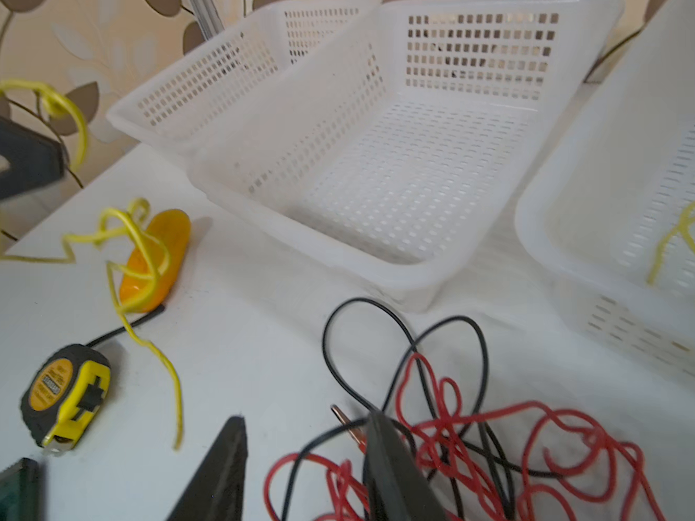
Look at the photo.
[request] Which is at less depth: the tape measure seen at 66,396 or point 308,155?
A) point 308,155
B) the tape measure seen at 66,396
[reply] B
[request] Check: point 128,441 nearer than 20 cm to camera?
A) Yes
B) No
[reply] B
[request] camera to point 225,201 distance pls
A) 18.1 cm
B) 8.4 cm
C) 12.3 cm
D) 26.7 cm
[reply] D
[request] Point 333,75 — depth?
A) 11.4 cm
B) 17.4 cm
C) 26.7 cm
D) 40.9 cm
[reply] D
